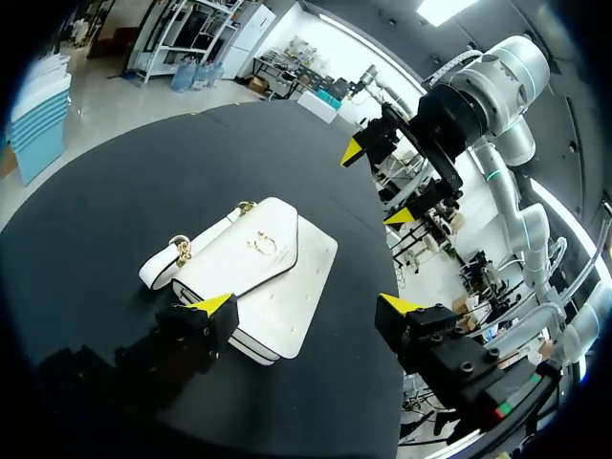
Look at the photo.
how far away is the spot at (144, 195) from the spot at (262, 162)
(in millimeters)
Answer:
It comes to 293 mm.
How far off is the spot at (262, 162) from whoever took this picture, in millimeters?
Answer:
I'd estimate 459 mm.
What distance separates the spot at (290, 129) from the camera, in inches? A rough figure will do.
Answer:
30 in.
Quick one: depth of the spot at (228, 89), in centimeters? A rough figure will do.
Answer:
The camera is 312 cm from the spot at (228, 89).
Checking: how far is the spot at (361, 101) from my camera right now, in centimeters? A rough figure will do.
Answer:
I'd say 422 cm.
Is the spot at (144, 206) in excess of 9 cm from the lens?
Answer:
yes
